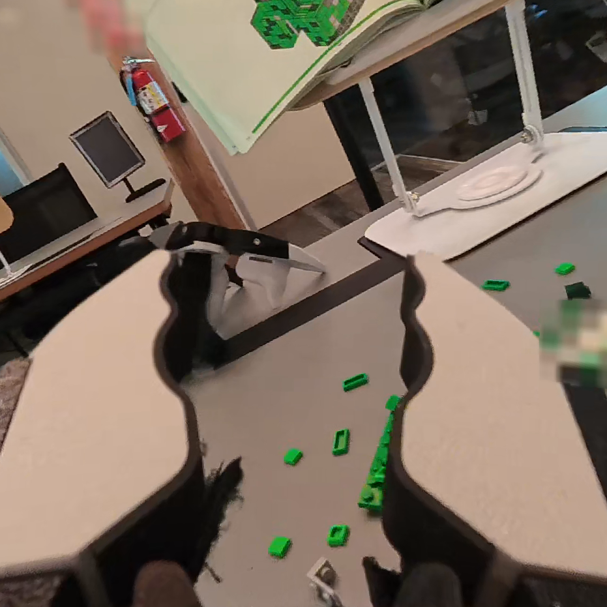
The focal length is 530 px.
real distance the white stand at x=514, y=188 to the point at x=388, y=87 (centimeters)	378.6
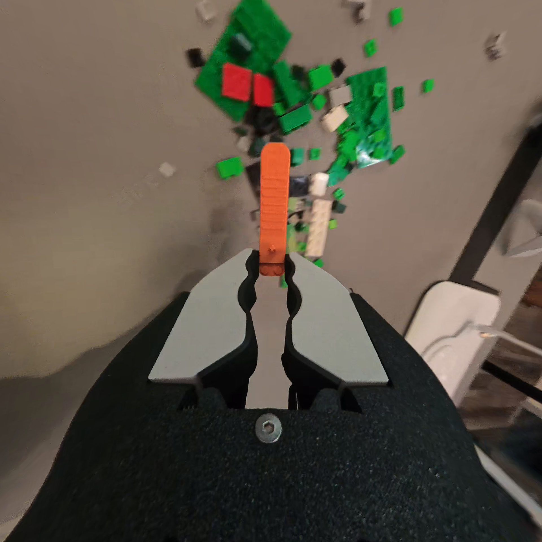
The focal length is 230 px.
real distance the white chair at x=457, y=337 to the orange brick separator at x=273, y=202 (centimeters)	34.4
